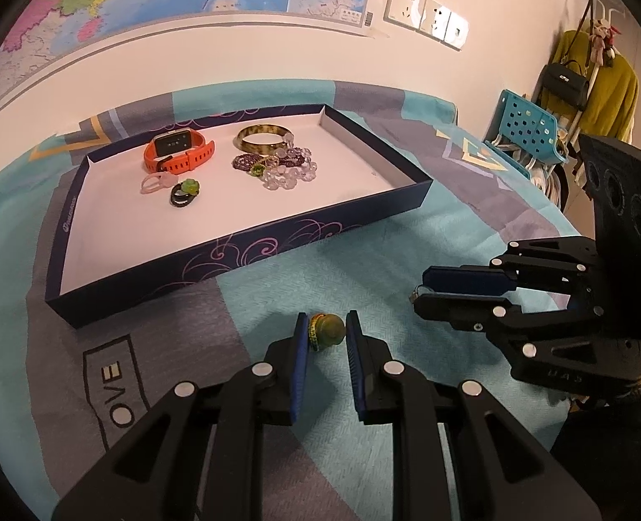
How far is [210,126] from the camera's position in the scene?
0.770 feet

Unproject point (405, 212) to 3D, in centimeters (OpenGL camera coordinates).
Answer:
(7.5, 4.3, -21.6)

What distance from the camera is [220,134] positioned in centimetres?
24.4

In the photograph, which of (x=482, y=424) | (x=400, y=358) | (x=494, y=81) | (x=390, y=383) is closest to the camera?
(x=482, y=424)

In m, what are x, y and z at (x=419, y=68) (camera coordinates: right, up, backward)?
(0.205, 0.400, -0.397)

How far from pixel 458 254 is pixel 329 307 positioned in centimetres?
12.4

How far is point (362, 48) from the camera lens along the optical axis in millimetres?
325

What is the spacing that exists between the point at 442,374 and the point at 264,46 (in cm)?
42.2

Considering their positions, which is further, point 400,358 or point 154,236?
point 154,236

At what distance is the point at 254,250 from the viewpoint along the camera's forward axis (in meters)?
0.148

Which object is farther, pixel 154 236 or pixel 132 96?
pixel 132 96

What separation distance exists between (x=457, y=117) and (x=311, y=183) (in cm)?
55.0

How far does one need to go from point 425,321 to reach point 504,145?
88.3cm

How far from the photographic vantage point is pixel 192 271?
5.17 inches

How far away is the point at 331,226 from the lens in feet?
0.562

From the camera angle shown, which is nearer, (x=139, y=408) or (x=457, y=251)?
(x=139, y=408)

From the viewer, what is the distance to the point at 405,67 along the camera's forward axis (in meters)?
0.386

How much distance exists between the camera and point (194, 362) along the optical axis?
0.113m

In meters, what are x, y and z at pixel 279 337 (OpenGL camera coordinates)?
(-0.022, -0.041, -0.131)

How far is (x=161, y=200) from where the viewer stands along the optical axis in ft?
0.580

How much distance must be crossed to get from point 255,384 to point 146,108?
351 mm

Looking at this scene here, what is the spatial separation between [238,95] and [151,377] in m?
0.347

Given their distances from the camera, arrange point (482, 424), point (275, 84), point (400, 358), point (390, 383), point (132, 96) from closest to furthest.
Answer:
point (482, 424), point (390, 383), point (400, 358), point (132, 96), point (275, 84)
